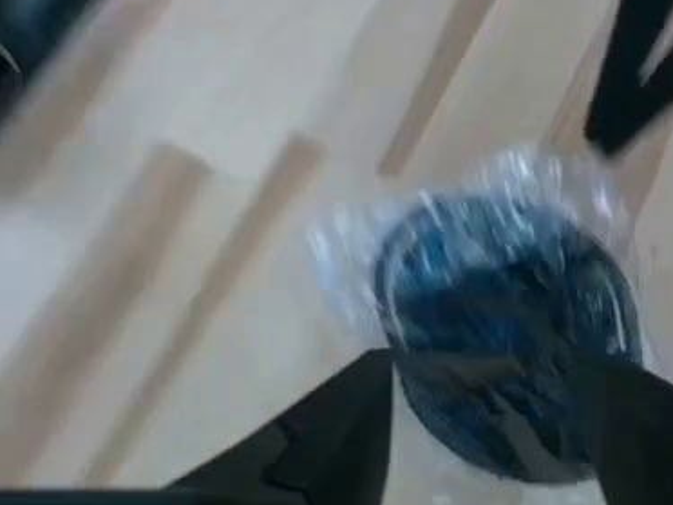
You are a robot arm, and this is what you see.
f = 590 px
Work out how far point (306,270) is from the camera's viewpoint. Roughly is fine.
22 centimetres
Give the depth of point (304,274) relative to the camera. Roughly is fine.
22 centimetres
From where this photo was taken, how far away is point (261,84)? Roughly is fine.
24 centimetres
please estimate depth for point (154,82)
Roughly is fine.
25 centimetres
